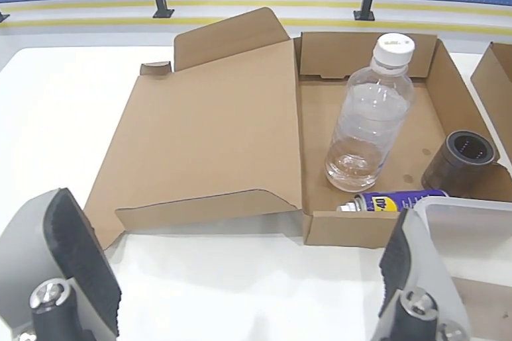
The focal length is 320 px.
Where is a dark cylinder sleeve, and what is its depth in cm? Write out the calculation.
Position in the image: (466, 153)
Edges: (438, 151), (478, 178)
Size in the image = sqrt((478 - 438)^2 + (178 - 151)^2) = 48 px
Real size: about 5.0 cm
Distance = focal length * real size / size in the image = 320 * 5.0 / 48 = 33.3 cm
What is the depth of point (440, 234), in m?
0.30
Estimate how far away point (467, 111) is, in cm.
38.8
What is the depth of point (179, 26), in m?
2.24
